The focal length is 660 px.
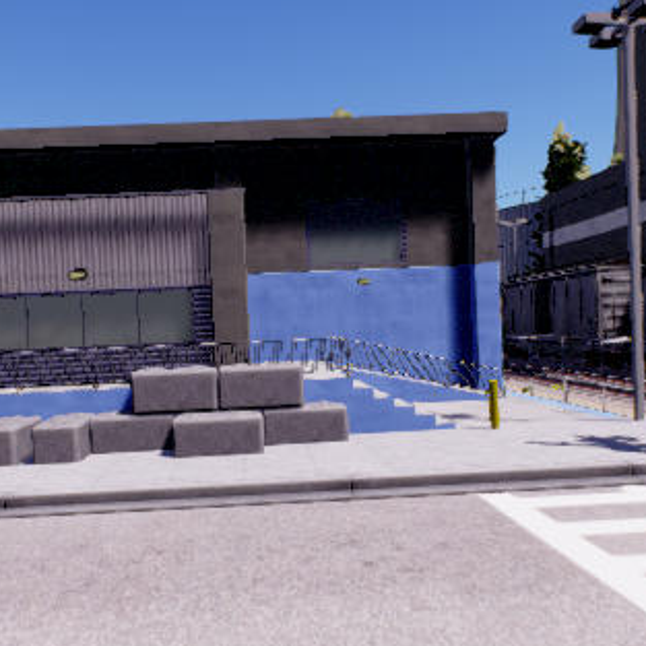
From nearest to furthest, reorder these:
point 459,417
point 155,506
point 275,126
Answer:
point 155,506 < point 459,417 < point 275,126

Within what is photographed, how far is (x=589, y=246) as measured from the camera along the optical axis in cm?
4189

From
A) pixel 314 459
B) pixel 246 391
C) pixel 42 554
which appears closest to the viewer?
pixel 42 554

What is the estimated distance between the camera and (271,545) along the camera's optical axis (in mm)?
8854

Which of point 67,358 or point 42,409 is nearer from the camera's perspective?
point 42,409

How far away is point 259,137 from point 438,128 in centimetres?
689

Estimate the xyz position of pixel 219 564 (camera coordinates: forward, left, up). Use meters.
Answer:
(8.17, 1.33, -3.07)

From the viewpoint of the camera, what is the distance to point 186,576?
776 cm

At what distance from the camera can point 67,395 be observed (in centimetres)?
1558

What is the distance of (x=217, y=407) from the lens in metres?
15.1

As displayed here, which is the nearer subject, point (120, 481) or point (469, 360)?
point (120, 481)

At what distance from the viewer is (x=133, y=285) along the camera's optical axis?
17.5m

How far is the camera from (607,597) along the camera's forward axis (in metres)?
7.08

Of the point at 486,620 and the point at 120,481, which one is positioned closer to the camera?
the point at 486,620

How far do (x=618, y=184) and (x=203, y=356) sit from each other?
29.5 meters

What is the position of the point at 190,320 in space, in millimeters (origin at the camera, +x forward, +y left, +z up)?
(17796, 3676, 29)

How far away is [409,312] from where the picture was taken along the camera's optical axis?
26913 mm

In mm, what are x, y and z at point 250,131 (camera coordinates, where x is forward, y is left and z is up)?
(25228, 2859, 7245)

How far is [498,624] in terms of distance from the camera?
6456 mm

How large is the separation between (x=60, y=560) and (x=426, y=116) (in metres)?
22.1

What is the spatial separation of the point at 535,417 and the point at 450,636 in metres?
13.5

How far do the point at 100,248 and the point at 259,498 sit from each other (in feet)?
30.9

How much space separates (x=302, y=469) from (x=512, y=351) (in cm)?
3092
